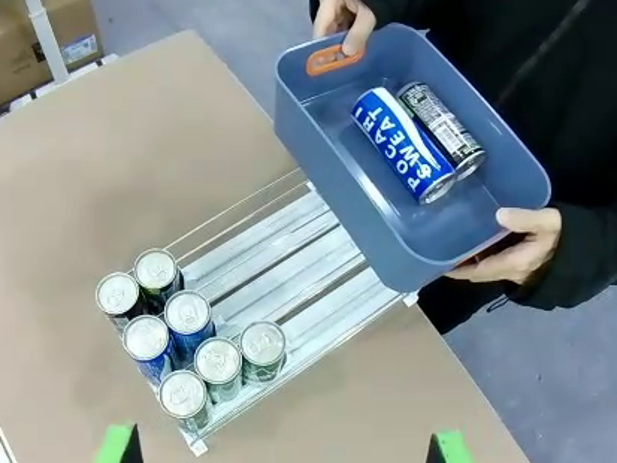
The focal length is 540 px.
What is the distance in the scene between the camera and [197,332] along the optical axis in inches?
22.53

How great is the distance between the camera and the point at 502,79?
2.046 ft

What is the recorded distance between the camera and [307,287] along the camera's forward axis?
75.0 centimetres

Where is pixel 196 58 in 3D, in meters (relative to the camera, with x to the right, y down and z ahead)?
(-0.200, -0.320, 0.940)

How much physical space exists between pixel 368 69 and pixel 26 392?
614 millimetres

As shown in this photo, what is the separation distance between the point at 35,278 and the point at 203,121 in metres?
0.372

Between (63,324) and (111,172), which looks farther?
(111,172)

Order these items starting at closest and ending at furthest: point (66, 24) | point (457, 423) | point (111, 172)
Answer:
point (457, 423) < point (111, 172) < point (66, 24)

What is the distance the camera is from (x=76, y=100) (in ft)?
2.864

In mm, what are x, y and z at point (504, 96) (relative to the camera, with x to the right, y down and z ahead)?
(242, -171, 625)

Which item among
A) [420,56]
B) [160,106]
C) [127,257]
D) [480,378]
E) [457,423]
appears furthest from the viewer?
[480,378]

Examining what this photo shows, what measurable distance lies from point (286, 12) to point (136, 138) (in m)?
1.675

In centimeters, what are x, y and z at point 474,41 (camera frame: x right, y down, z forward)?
(21.3, -24.7, 64.0)

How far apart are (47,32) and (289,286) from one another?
1.513 m

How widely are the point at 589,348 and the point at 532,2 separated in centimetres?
160.1

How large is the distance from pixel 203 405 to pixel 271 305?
8.71 inches

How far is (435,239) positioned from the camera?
55.8 cm

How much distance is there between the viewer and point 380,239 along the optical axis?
501mm

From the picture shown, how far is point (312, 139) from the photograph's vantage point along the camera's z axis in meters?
0.526

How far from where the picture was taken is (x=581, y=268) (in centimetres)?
49.1

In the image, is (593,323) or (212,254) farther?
(593,323)

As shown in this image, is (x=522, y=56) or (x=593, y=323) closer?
(x=522, y=56)

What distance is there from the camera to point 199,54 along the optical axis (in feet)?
3.102
